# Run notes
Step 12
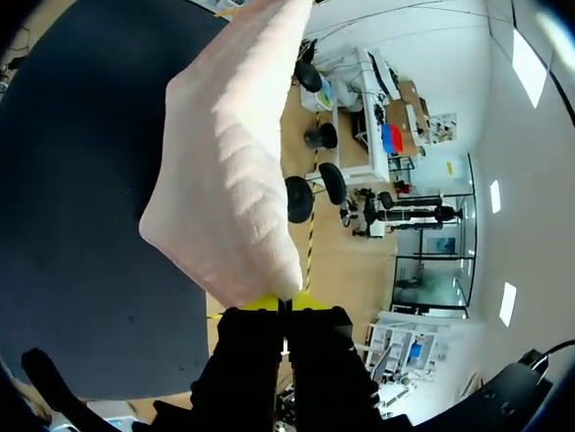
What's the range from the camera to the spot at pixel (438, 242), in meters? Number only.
3.40
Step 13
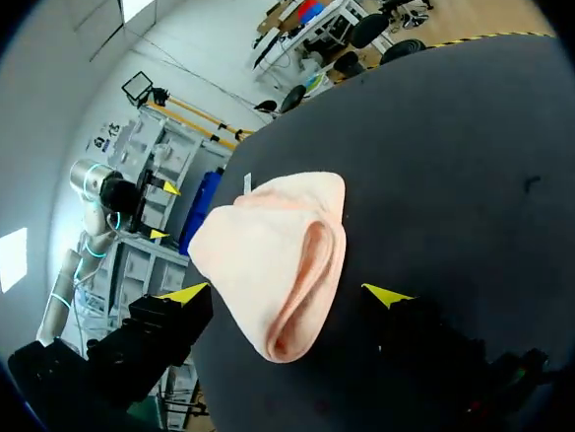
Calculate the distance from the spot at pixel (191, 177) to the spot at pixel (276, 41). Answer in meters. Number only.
1.73
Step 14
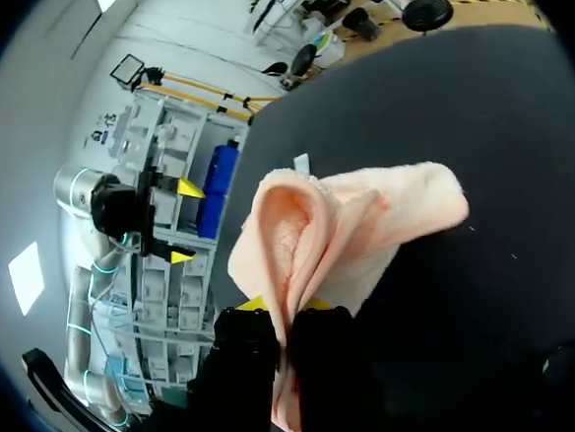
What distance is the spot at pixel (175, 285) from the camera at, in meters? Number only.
1.82
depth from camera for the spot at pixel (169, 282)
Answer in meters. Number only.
1.79
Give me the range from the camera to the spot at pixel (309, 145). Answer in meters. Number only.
0.33
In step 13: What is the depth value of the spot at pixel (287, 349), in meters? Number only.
0.17
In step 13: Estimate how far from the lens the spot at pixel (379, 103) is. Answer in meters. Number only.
0.21
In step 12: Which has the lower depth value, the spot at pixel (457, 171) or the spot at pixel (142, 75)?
spot at pixel (142, 75)
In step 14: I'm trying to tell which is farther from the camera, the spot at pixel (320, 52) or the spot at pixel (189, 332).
spot at pixel (189, 332)
